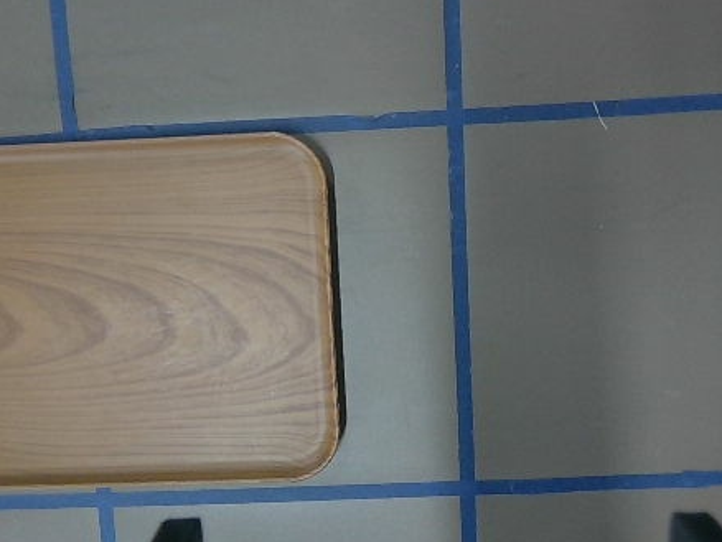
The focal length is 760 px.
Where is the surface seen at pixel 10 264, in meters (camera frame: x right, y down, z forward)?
(-0.226, -0.004, 0.498)

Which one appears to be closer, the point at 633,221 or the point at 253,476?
the point at 633,221

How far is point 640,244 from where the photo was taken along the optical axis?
47.7cm

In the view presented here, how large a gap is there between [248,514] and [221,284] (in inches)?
6.15

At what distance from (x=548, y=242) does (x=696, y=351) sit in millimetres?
118

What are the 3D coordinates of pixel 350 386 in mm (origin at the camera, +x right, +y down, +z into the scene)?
(-7, 75, 498)

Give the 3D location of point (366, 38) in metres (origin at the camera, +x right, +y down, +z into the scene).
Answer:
(0.004, -0.143, 0.470)

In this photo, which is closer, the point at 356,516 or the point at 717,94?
the point at 717,94

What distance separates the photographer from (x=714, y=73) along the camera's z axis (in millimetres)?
461

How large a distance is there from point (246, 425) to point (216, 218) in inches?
5.39

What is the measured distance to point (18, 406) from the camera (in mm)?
510

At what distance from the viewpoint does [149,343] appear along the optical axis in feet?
1.639

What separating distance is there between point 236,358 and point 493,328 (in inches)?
6.57

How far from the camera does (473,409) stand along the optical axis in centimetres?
49.6

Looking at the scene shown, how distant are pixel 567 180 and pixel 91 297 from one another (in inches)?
12.32

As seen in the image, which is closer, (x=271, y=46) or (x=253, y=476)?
(x=271, y=46)

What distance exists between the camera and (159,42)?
477mm

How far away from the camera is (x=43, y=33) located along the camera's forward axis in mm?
480

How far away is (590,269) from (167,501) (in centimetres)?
31.7

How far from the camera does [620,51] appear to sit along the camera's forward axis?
0.463 meters

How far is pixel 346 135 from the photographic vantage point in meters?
0.478
